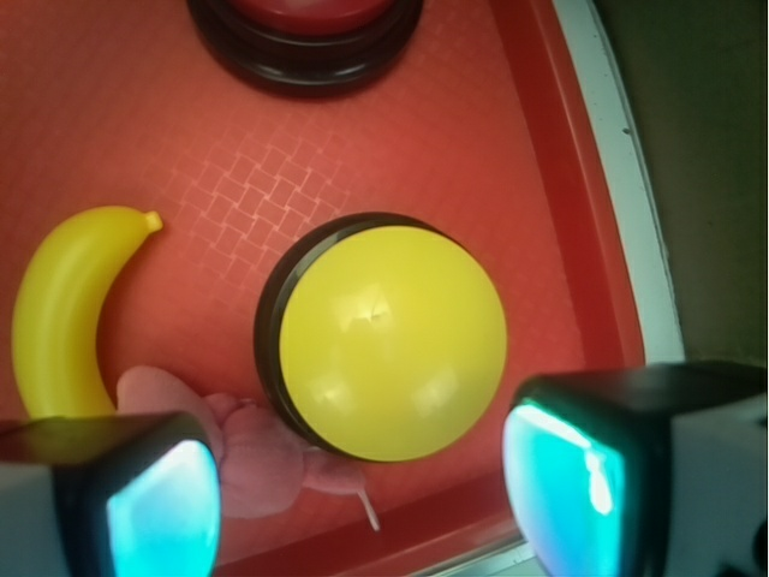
To get the pink plush toy to the horizontal middle of the wrist-camera image, which way does it need to be moved sideways?

right

Is the yellow button less wide than 30 mm?

no

To put the pink plush toy where the yellow button is, should it go right or left in the photo?

right

In the image, should the pink plush toy move up or down to reach the yellow button?

up

Please say whether the pink plush toy appears left or right of the red tray at pixel (471, 141) in the photo.

left

Up or down in the image: which way must the yellow button move to reach the red tray at pixel (471, 141)?

up

